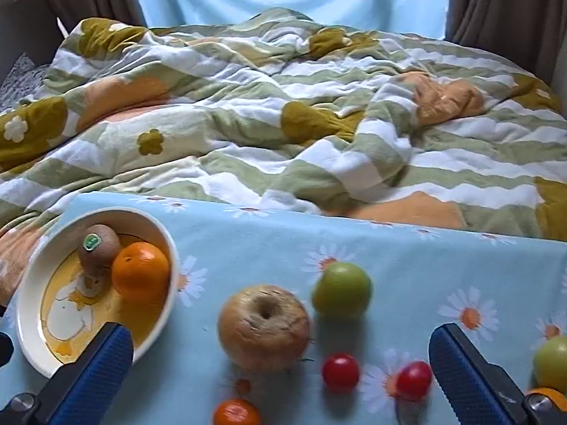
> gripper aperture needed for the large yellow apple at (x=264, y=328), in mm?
The large yellow apple at (x=264, y=328): about 70mm.
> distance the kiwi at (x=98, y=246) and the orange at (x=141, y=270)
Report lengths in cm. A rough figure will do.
Around 7cm, point to point.
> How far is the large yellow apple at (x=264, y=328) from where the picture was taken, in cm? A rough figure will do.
About 24cm from the camera.
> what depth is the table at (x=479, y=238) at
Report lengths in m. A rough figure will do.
About 0.34m from the camera.
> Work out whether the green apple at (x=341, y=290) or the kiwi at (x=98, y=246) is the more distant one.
The kiwi, I'd say.
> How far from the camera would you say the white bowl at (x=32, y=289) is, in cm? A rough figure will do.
About 32cm.
